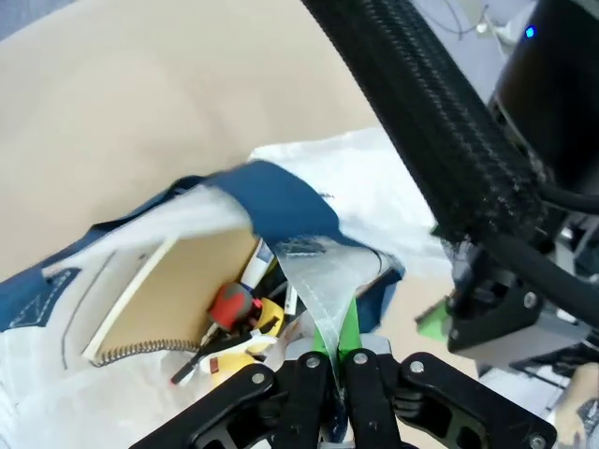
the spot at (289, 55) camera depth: 16.1 in
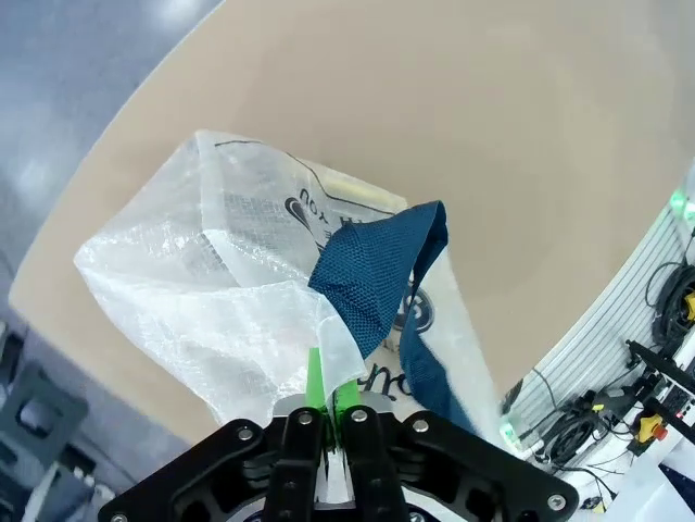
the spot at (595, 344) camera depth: 30.6 in
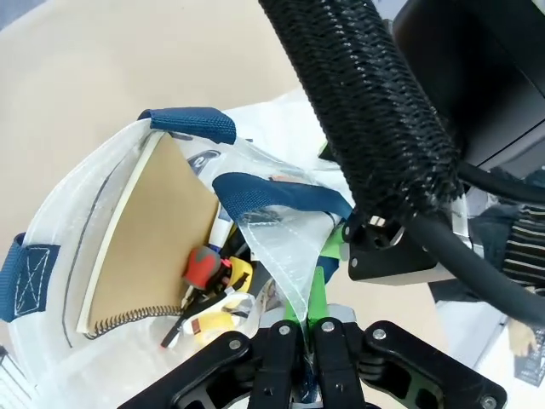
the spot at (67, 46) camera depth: 12.3 in
